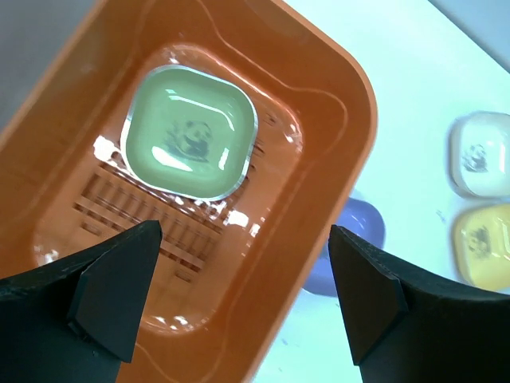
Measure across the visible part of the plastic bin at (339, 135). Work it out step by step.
Physical size: about 27.1 cm
Opposite edges: (28, 101), (317, 254)
Size in pixels = sqrt((317 - 28)^2 + (254 - 101)^2) = 327 px
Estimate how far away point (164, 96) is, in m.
0.362
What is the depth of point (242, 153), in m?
0.378
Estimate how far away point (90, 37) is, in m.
0.262
